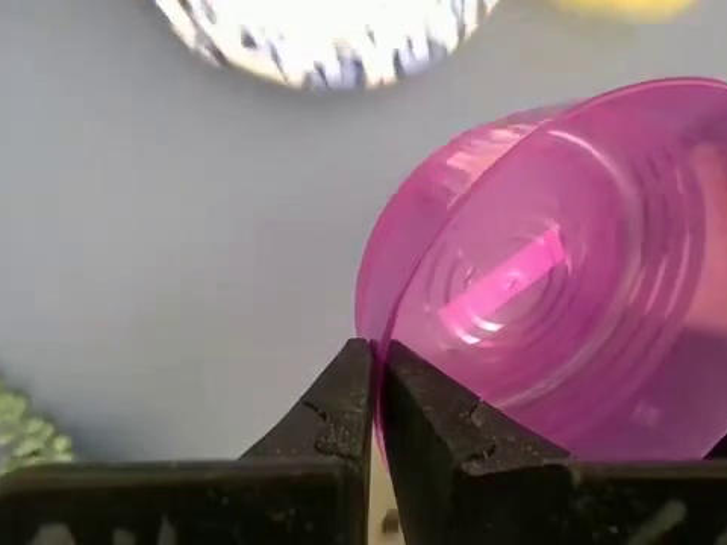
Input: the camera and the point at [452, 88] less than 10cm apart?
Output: No.
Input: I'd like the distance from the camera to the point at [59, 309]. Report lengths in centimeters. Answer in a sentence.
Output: The camera is separated from the point at [59, 309] by 24.2cm.
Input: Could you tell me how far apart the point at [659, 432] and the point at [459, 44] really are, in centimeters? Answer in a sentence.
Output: The actual distance between the point at [659, 432] and the point at [459, 44] is close to 21.8cm.
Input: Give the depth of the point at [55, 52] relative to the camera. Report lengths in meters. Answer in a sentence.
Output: From where the picture was taken, the point at [55, 52] is about 0.206m away.
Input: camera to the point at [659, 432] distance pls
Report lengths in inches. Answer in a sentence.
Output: From the lens, the point at [659, 432] is about 5.9in away.
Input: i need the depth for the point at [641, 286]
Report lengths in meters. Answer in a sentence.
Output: The distance between the lens and the point at [641, 286] is 0.154m.
